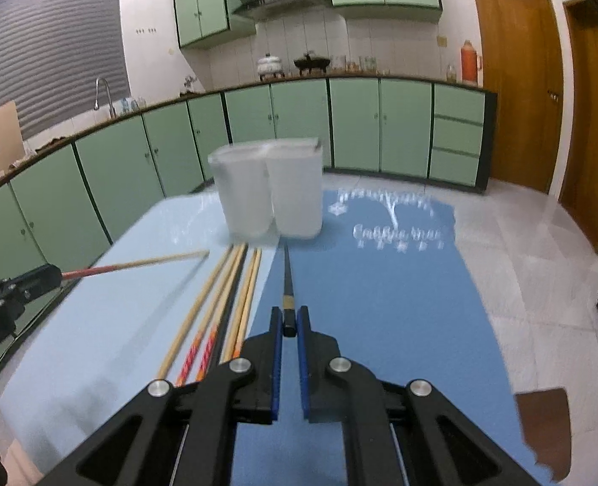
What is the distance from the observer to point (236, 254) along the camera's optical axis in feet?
1.111

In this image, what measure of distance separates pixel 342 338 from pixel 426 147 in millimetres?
1754

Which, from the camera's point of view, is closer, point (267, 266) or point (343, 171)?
point (267, 266)

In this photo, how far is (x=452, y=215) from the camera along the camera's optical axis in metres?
0.435

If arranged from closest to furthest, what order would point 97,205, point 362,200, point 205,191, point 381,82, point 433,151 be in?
1. point 362,200
2. point 97,205
3. point 381,82
4. point 433,151
5. point 205,191

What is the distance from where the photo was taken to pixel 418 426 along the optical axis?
0.155ft

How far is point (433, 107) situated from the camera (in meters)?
1.387

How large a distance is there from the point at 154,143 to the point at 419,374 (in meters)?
1.771

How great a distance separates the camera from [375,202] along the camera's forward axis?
17.00 inches

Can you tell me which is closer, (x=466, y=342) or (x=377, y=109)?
(x=466, y=342)

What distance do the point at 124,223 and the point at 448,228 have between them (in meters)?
1.644

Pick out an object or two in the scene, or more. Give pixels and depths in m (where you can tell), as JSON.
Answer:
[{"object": "black chopstick", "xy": [288, 290]}, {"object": "blue table", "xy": [394, 305], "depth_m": 0.249}]

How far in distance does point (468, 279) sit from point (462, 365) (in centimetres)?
12.2

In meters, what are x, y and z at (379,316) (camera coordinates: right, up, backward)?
(0.079, -0.071, -0.240)

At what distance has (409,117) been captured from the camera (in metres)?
1.500

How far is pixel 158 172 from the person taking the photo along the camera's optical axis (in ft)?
4.913

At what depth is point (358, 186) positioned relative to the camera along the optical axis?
1755mm

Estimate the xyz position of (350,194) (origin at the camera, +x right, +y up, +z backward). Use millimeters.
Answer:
(92, 87, -460)
